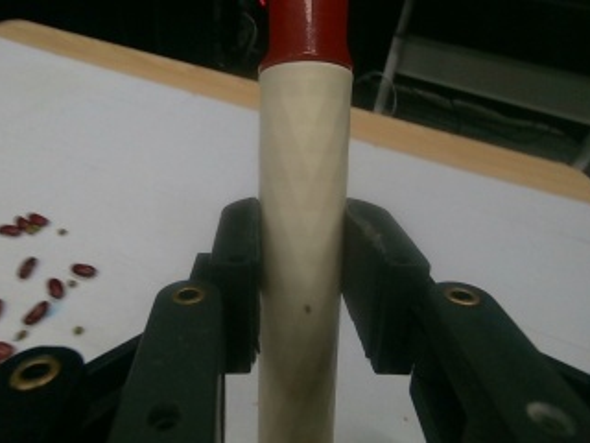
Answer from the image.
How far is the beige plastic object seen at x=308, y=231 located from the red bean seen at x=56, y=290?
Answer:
0.192 meters.
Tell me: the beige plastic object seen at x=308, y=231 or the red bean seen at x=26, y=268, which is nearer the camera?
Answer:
The beige plastic object.
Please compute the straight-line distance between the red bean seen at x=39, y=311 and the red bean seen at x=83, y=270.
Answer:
0.034 meters.
